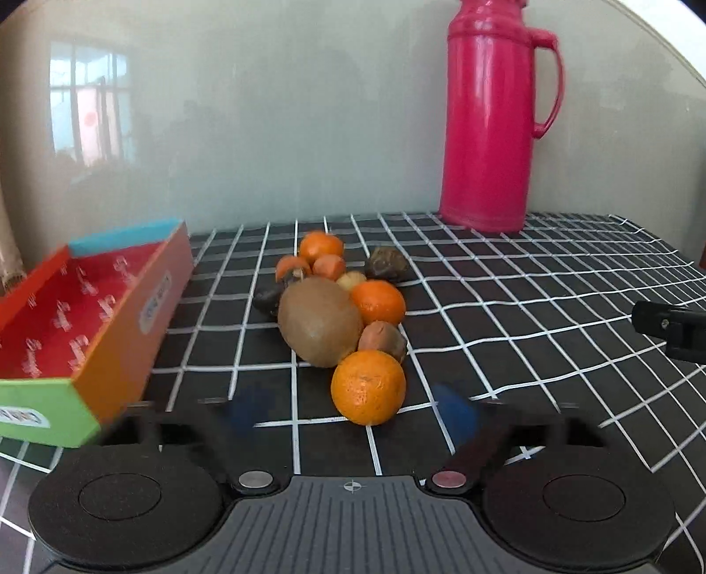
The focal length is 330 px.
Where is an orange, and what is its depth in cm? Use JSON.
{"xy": [369, 385], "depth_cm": 15.3}
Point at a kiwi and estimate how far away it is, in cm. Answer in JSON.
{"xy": [320, 321], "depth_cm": 19.0}
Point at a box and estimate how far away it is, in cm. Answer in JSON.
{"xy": [84, 326], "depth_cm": 23.7}
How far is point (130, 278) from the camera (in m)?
0.314
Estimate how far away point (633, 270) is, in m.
0.332
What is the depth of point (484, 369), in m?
0.203
